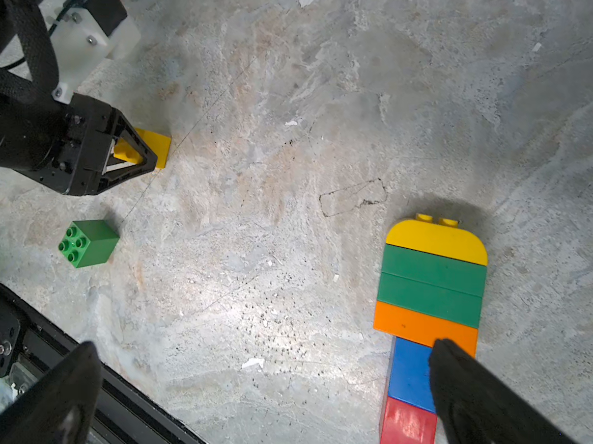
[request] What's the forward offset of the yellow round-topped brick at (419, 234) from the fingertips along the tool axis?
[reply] 13 cm.
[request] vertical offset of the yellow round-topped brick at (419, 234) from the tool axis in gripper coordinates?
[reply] 5 cm down.
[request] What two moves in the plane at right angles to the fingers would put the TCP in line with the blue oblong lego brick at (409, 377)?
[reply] 10 cm to the right, 13 cm down.
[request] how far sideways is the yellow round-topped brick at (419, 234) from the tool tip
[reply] 11 cm to the right.
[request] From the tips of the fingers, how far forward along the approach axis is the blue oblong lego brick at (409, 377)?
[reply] 8 cm.
